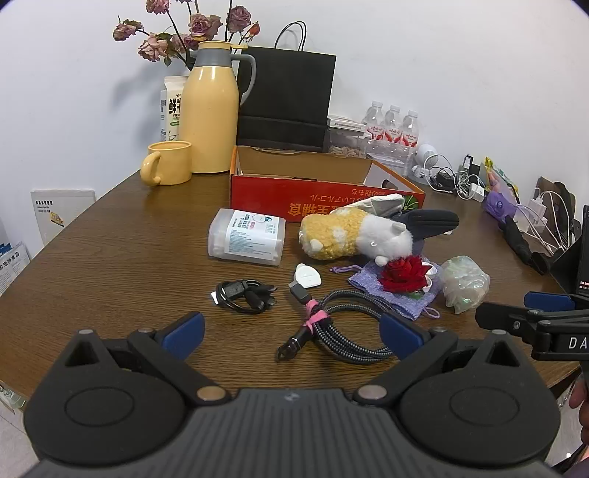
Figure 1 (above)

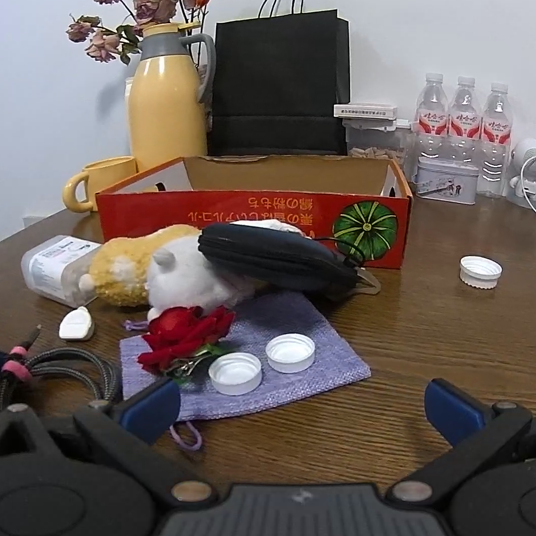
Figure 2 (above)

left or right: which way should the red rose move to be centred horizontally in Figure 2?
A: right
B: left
A: right
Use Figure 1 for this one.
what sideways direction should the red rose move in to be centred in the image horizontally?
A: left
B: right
A: left
